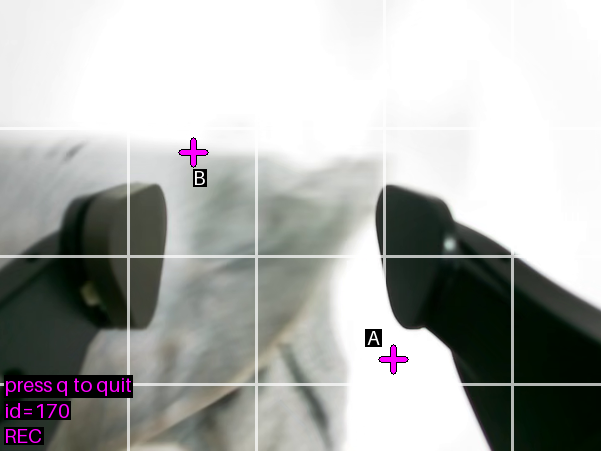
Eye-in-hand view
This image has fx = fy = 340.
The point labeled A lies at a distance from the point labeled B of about nineteen centimetres.
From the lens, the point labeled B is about twenty-three centimetres away.
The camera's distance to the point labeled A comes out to twenty-three centimetres.
